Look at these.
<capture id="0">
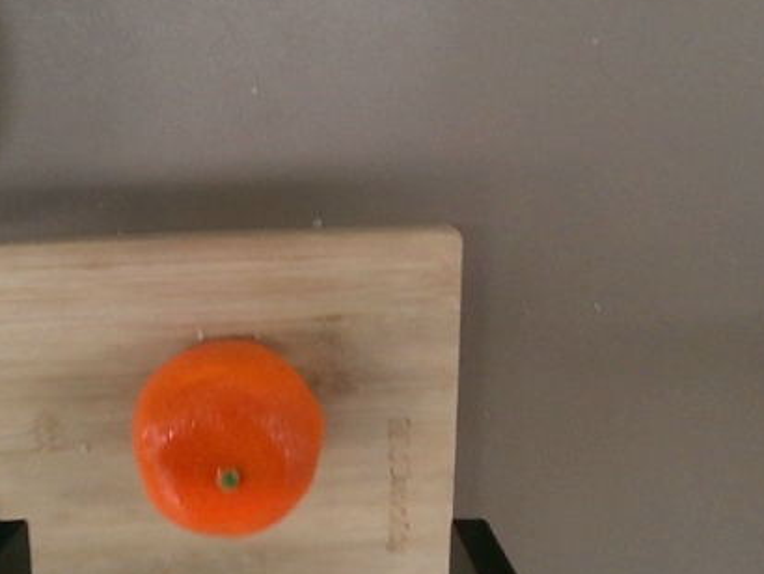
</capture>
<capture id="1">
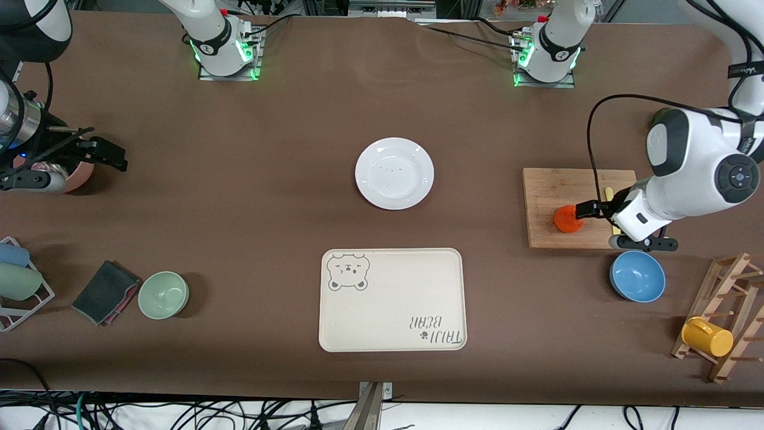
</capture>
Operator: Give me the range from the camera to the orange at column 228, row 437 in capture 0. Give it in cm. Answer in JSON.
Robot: {"result_cm": 25.8}
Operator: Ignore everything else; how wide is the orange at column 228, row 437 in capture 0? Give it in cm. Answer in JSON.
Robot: {"result_cm": 7.1}
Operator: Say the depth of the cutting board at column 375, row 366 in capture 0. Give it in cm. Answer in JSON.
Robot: {"result_cm": 31.4}
